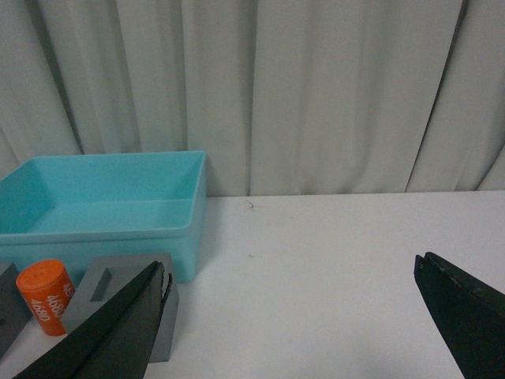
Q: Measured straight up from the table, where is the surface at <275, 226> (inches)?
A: 0.0
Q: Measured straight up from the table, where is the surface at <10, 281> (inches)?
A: 2.6
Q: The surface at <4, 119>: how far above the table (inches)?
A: 6.5
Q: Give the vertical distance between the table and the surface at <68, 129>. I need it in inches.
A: 5.6
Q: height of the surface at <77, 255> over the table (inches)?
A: 2.5
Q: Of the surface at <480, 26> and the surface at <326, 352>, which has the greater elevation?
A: surface at <480, 26>
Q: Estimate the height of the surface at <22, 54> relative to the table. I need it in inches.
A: 10.5
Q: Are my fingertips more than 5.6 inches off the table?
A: yes
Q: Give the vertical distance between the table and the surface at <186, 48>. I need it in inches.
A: 10.8
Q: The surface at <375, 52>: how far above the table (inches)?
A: 10.5
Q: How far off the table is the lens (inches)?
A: 13.2
